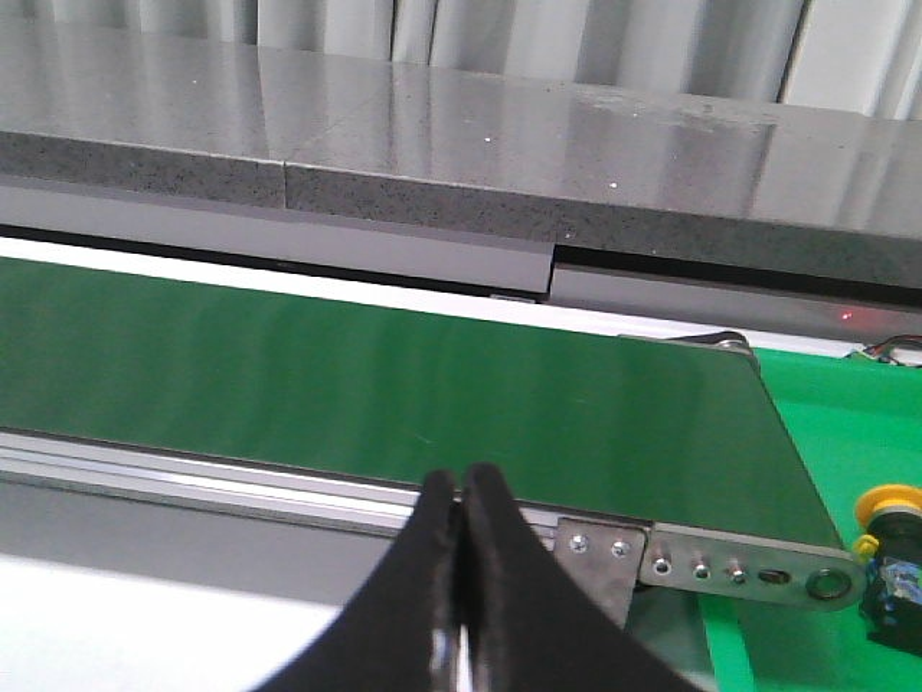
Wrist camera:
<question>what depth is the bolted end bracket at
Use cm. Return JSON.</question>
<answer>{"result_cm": 27.0}</answer>
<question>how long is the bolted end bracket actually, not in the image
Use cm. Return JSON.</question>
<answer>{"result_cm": 8.1}</answer>
